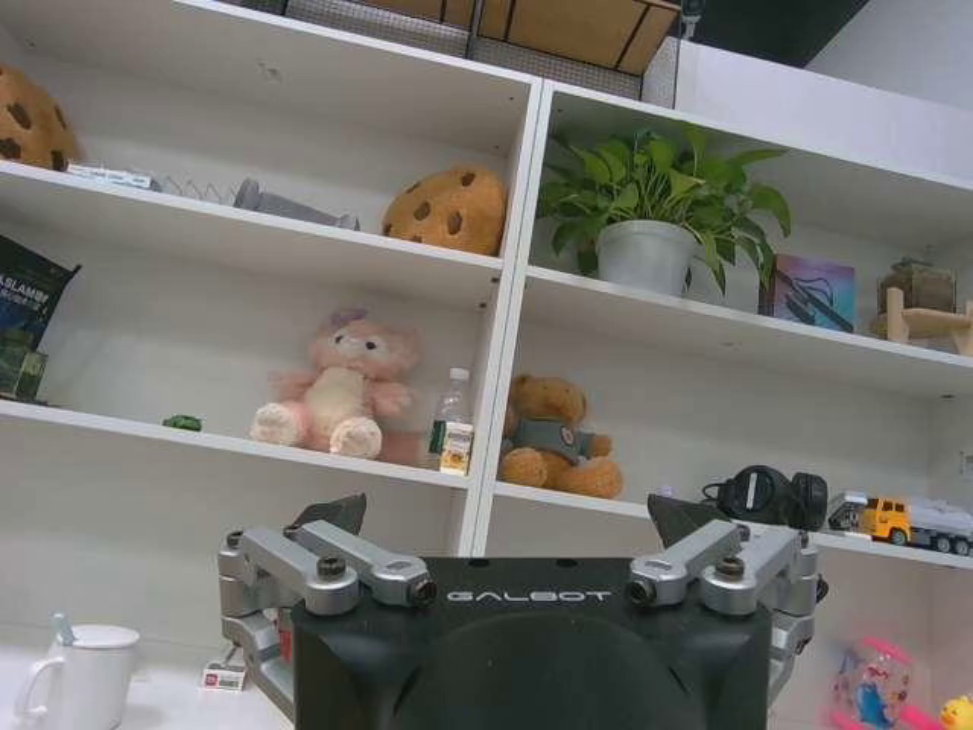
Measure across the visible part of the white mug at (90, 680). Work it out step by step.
True size ≈ 10.4 cm
Endpoints: (32, 669), (129, 688)
Apparent size = √((129 - 32)² + (688 - 669)²) = 99 px
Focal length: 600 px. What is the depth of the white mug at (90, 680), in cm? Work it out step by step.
Depth = focal length · true size / apparent size = 600 · 10.4 / 99 = 63.0 cm
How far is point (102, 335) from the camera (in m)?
1.054
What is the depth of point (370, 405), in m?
0.989
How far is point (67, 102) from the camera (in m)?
1.114
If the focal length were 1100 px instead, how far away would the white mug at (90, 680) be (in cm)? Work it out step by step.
Depth = focal length · true size / apparent size = 1100 · 10.4 / 99 = 115.6 cm
